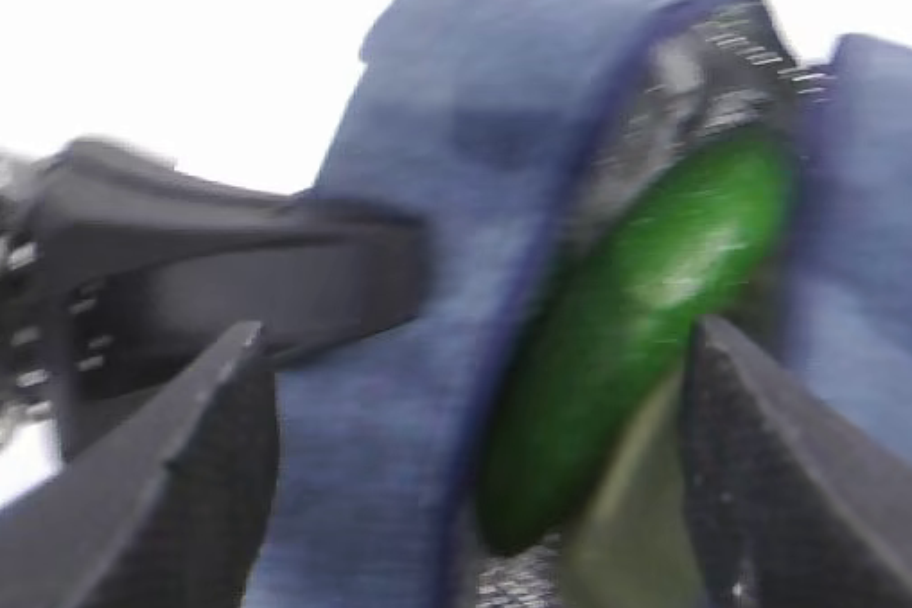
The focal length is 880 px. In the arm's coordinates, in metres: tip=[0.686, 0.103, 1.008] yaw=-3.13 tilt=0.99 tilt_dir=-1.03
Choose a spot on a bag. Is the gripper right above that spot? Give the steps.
Bag: at (395, 336)
Spot straight below the gripper: (612, 411)
Gap right in the image ≈ -0.039 m
Gap up in the image ≈ 0.016 m
Image right, in the arm's axes = (cos(yaw), sin(yaw)) = (cos(-3.13), sin(-3.13)) = (-1.000, -0.012)
Image up, in the arm's axes = (-sin(yaw), cos(yaw)) = (0.012, -1.000)
Move = gap right × image right + gap up × image up = -0.039 × (-1.000, -0.012) + 0.016 × (0.012, -1.000) = (0.039, -0.016) m
Target = tip + move = (0.686, 0.103) + (0.039, -0.016) = (0.725, 0.087) m
Distance to move = √(0.039² + (-0.016)²) = 0.042 m
Lined up (within 0.02 m)? 0.042 ≥ 0.02, so no
